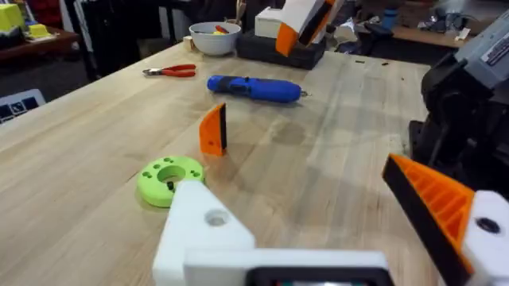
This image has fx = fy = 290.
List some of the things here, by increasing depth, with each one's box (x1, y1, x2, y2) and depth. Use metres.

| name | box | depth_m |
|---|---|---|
| green plastic ring | [137, 156, 204, 207] | 0.382 |
| blue electric screwdriver | [207, 75, 307, 102] | 0.598 |
| red handled pliers | [142, 64, 196, 77] | 0.758 |
| white box | [254, 6, 324, 44] | 0.803 |
| white bowl | [189, 21, 241, 56] | 0.814 |
| black box | [236, 30, 325, 70] | 0.823 |
| yellow plastic block | [29, 24, 51, 38] | 1.356 |
| blue bottle | [381, 7, 398, 29] | 1.707 |

